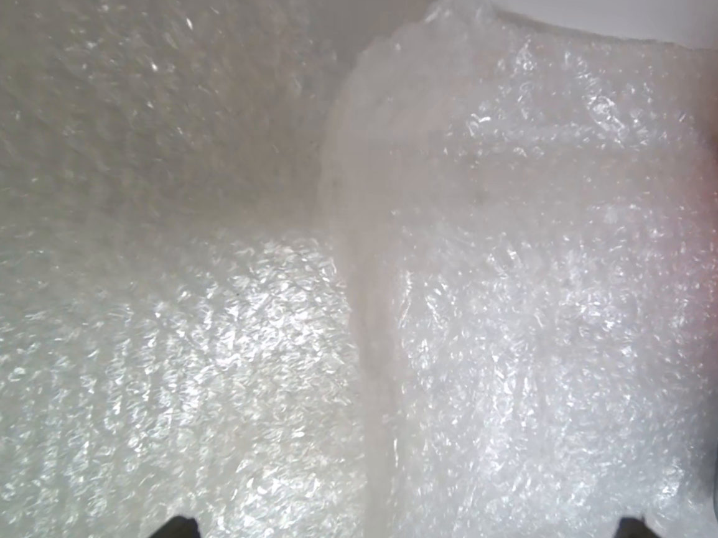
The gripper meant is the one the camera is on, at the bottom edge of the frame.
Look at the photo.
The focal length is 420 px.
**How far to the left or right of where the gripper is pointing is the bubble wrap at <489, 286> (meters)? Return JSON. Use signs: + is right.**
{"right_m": 0.041}

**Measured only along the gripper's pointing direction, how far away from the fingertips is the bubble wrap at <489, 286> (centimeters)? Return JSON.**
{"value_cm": 12.4}

